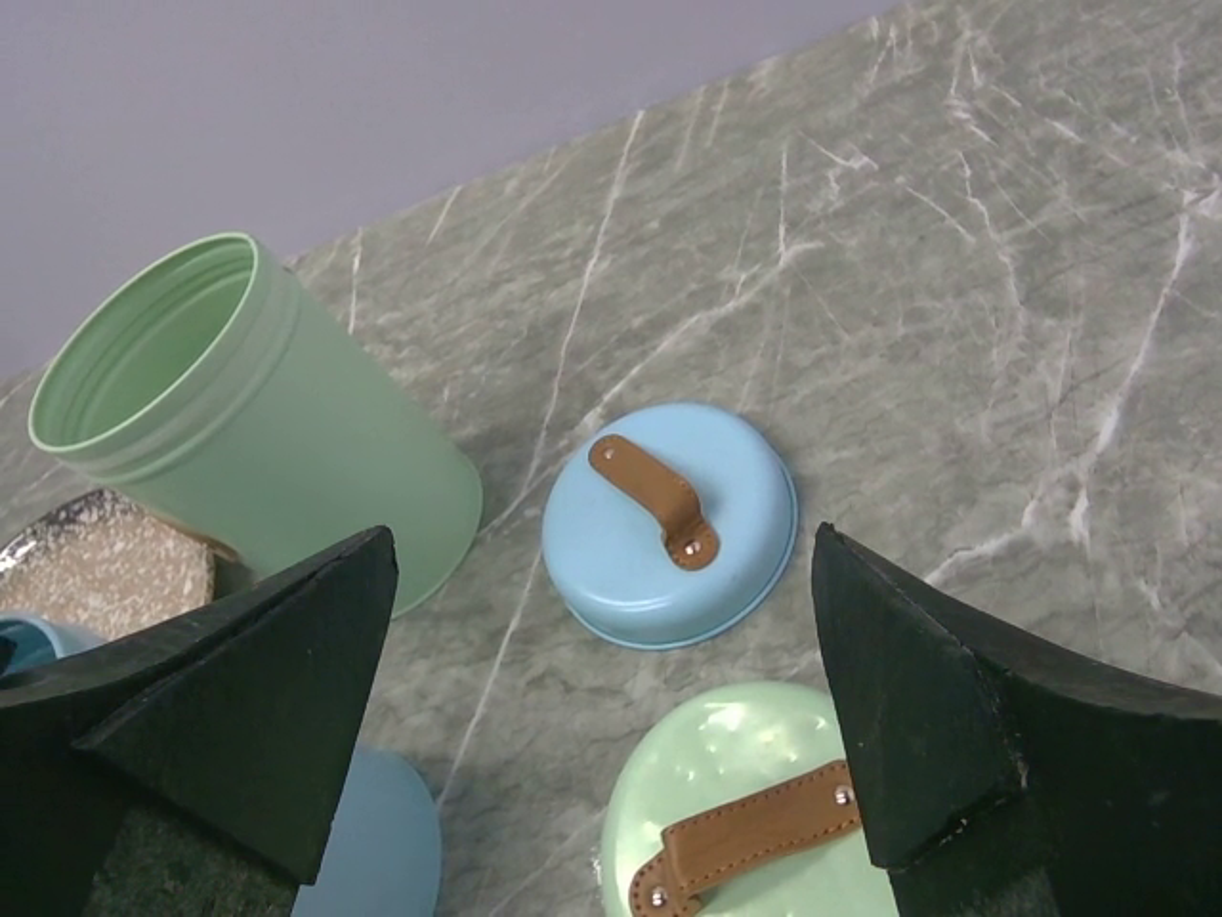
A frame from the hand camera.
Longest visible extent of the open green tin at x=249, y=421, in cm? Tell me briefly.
That's around 18.4 cm.
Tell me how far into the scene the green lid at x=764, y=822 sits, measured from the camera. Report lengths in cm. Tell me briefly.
Its depth is about 21.6 cm.
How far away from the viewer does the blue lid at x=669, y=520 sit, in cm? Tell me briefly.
Approximately 28.3 cm.
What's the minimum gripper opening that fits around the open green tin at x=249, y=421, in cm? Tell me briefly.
Somewhere near 10.0 cm.
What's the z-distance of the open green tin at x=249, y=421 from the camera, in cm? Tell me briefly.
Its depth is about 26.6 cm.
